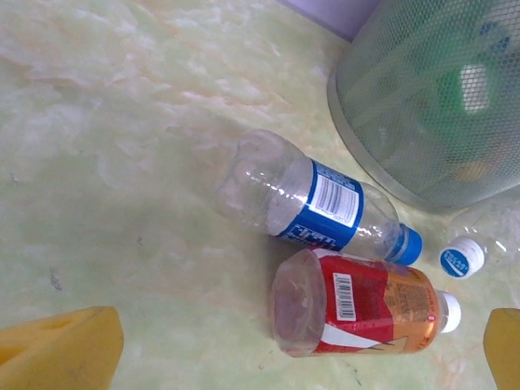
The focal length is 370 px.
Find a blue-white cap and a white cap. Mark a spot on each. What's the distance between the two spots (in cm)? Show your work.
Blue-white cap: pixel (406, 249), depth ~ 27.0 cm
White cap: pixel (462, 257), depth ~ 29.2 cm
Offset across the image ~ 5.3 cm
Depth offset = 29.2 - 27.0 = 2.2 cm
Straight-line distance = sqrt(offset across the image**2 + depth offset**2) = sqrt(5.3**2 + 2.2**2) = 5.7 cm
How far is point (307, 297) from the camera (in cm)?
20.0
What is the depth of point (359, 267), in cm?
21.2
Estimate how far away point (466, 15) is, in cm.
23.6
